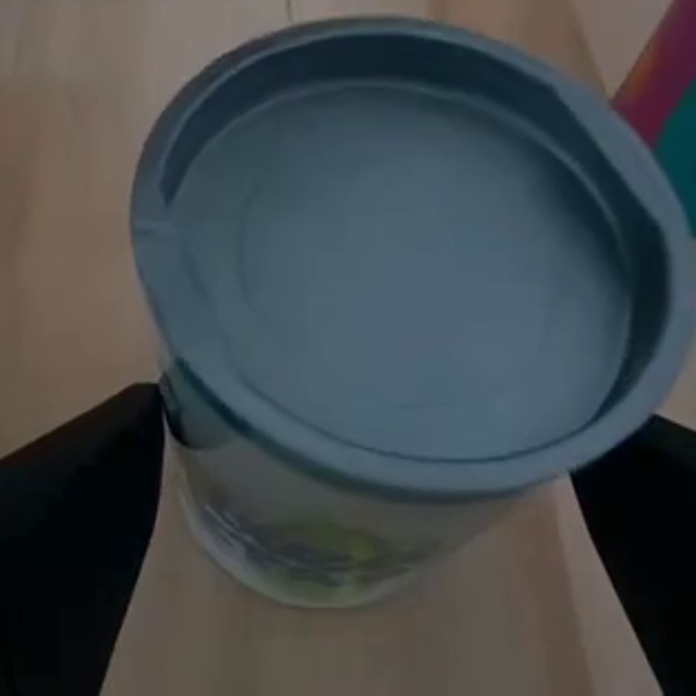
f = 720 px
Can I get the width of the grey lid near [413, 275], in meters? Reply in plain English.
Measured across, the grey lid near [413, 275] comes to 0.061 meters.
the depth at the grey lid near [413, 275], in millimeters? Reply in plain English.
The grey lid near [413, 275] lies at roughly 84 millimeters from the camera.
